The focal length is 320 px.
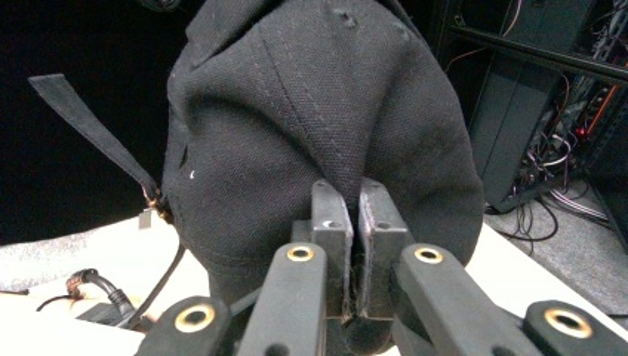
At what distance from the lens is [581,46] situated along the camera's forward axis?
111.0 cm

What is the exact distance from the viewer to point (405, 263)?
6.8 centimetres

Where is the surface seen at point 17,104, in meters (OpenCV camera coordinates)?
(-0.816, -0.201, 0.881)

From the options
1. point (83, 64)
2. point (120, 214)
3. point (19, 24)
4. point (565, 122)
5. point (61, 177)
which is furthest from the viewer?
point (565, 122)

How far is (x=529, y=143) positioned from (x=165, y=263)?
4.444 feet

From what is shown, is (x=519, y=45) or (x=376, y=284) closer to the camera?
(x=376, y=284)

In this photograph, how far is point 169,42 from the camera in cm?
94.7

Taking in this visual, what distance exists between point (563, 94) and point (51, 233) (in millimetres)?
2020

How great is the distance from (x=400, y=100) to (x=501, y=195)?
151.3 cm

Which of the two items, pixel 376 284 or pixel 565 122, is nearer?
pixel 376 284

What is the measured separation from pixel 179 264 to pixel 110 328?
0.895 ft

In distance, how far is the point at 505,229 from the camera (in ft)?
4.718

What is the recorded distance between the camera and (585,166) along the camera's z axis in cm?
154.2

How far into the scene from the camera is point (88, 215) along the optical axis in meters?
1.152

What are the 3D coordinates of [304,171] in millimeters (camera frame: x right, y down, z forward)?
(-3, -2, 105)

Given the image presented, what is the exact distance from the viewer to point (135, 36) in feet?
2.948

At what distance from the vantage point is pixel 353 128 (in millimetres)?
96
